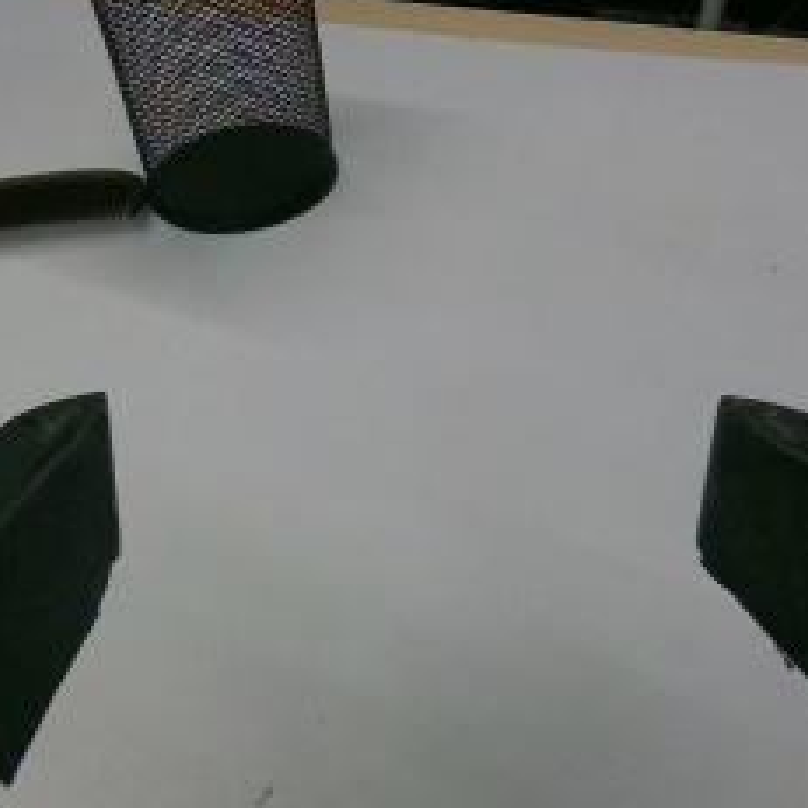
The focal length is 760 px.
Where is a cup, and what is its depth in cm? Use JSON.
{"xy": [204, 29], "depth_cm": 25.3}
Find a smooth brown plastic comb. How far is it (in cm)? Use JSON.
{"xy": [82, 194], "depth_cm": 32.0}
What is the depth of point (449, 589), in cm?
18.6
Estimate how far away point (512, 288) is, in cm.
26.4
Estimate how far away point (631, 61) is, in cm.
37.8
